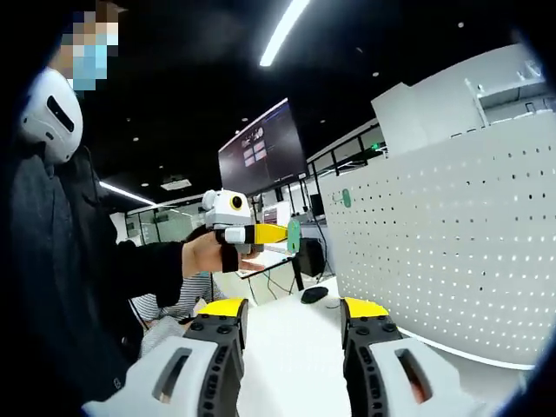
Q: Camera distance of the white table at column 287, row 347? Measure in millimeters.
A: It's 353 mm away.
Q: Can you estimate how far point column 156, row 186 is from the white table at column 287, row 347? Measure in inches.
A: I get 216.0 in.
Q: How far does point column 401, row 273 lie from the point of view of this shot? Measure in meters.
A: Point column 401, row 273 sits about 0.295 m away.
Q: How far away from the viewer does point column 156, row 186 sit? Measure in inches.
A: It's about 166.3 in away.
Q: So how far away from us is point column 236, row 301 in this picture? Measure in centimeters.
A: 9.7 cm, roughly.
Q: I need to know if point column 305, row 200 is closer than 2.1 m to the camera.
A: no
